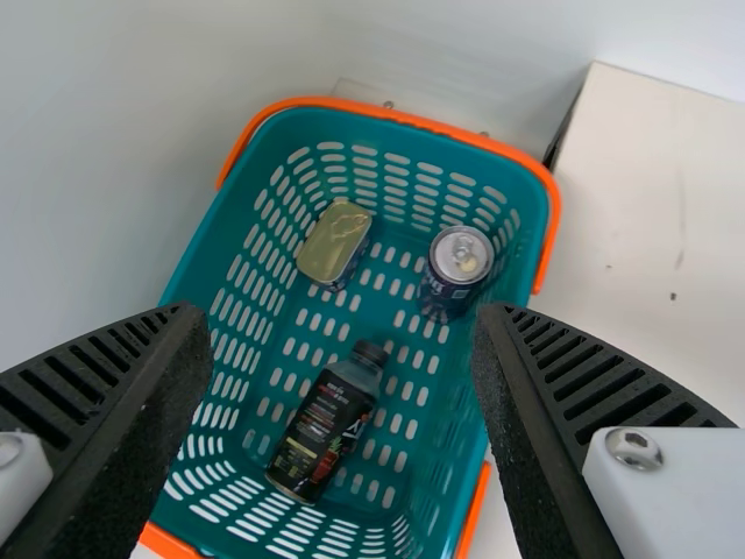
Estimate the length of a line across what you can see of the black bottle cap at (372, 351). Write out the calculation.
Physical size: about 3.6 cm
Edge pixels: (355, 342), (386, 360)
Size in pixels = sqrt((386 - 355)^2 + (360 - 342)^2) = 36 px
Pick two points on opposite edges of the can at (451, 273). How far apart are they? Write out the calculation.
Physical size: about 4.9 cm
Edge pixels: (427, 261), (478, 286)
Size in pixels = sqrt((478 - 427)^2 + (286 - 261)^2) = 57 px
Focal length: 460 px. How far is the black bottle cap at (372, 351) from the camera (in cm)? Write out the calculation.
Distance = focal length * physical size / size in pixels = 460 * 3.6 / 36 = 46.0 cm
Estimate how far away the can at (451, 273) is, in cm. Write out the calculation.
Distance = focal length * physical size / size in pixels = 460 * 4.9 / 57 = 39.5 cm
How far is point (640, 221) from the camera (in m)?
0.410
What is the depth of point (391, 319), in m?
0.532
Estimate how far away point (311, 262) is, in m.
0.509
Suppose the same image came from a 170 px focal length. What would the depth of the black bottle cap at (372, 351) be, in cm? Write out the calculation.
Distance = focal length * physical size / size in pixels = 170 * 3.6 / 36 = 17.0 cm
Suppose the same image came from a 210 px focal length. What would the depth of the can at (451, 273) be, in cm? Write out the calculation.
Distance = focal length * physical size / size in pixels = 210 * 4.9 / 57 = 18.1 cm
